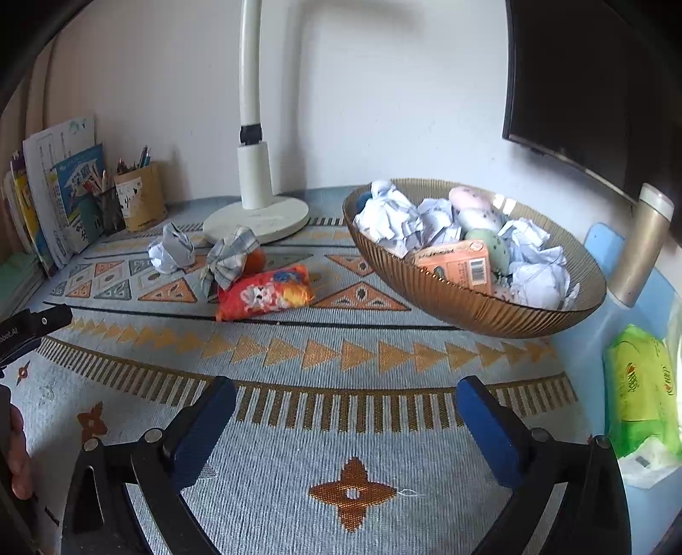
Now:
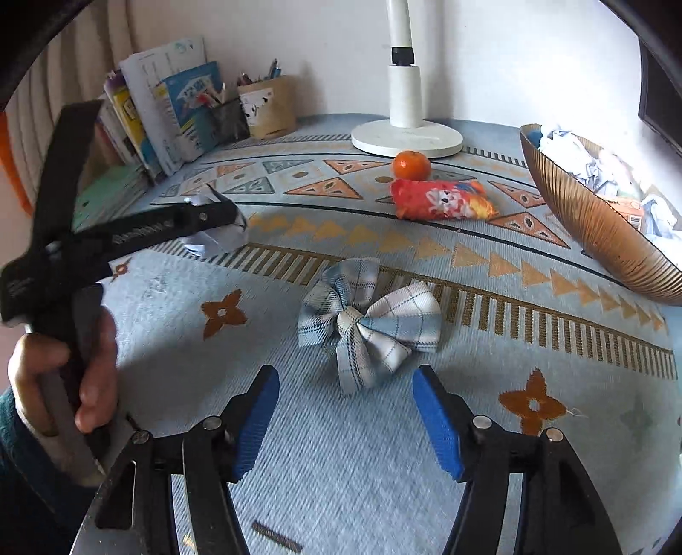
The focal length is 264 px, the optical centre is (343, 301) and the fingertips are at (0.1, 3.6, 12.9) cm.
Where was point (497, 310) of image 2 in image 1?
[307, 404]
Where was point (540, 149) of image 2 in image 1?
[356, 218]
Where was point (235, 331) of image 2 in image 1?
[101, 439]
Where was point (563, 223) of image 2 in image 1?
[394, 288]
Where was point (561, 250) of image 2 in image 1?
[398, 316]
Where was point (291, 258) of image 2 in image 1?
[136, 372]
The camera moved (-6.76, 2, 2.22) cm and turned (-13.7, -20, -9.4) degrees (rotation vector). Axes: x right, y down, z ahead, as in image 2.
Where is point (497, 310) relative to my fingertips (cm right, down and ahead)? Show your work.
Match in image 1: (307, 404)
Lens distortion: too large to triangulate
Estimated depth ≈ 14.1 cm
Right of the camera ≈ 9.3 cm
Down from the camera ≈ 0.6 cm
Offset = (right, down, depth) - fingertips = (9.3, 0.6, 14.1) - (0.1, 3.6, 12.9) = (9.2, -3.0, 1.2) cm
If I closed now, would that point be between the fingertips? no
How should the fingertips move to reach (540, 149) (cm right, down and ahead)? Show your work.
Match in image 1: (356, 218)
Lens distortion: too large to triangulate
Estimated depth ≈ 13.7 cm
Right of the camera ≈ 15.4 cm
Down from the camera ≈ -12.0 cm
Offset = (right, down, depth) - fingertips = (15.4, -12.0, 13.7) - (0.1, 3.6, 12.9) = (15.3, -15.6, 0.8) cm
If I closed now, would that point be between the fingertips? no
